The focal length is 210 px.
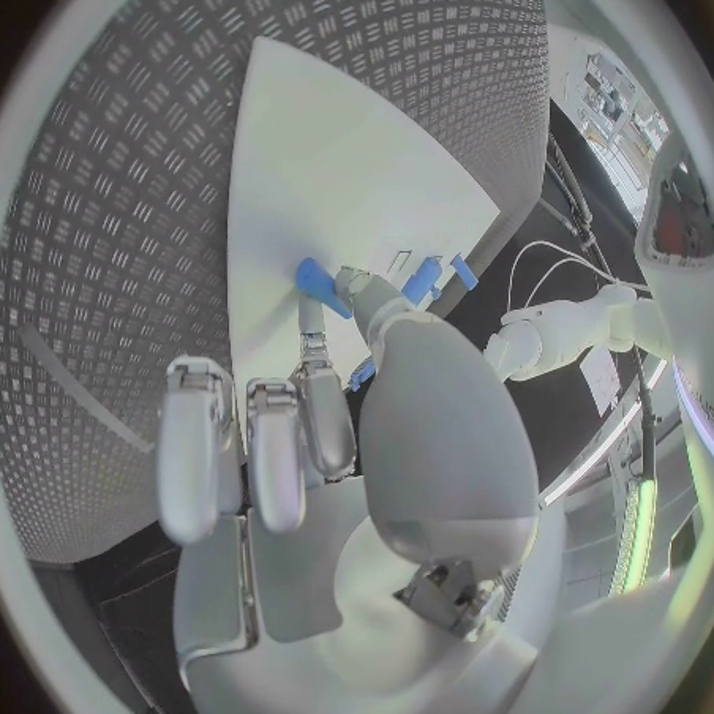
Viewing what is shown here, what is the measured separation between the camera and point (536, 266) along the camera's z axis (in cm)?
58.4

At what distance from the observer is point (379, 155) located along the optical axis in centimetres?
8.9

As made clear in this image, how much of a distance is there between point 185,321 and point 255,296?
3.9 centimetres

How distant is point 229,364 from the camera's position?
0.138 metres

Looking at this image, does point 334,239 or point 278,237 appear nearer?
point 278,237

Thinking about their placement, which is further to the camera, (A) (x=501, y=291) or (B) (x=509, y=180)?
(A) (x=501, y=291)

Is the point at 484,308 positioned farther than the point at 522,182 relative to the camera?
Yes

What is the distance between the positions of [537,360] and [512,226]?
33.6 centimetres

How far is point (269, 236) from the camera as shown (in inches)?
3.41

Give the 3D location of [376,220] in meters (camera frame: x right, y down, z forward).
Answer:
(0.013, -0.070, 0.125)

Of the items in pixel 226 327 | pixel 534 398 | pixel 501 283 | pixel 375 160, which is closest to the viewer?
pixel 375 160

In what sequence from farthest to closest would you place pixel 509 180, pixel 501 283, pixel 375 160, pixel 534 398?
pixel 534 398 → pixel 501 283 → pixel 509 180 → pixel 375 160

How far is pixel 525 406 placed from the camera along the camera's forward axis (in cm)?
90.4

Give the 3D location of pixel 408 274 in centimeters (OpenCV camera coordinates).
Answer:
(4.7, -6.0, 18.5)

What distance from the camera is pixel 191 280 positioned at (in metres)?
0.077

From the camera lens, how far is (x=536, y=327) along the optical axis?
12.88 inches

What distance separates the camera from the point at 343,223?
0.110 m

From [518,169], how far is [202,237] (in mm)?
365

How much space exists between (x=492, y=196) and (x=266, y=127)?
0.292 meters

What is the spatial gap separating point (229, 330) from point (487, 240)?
475mm

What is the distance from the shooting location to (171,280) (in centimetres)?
6.9

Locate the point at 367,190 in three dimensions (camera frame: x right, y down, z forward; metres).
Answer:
(0.006, -0.072, 0.102)

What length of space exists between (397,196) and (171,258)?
0.126 m
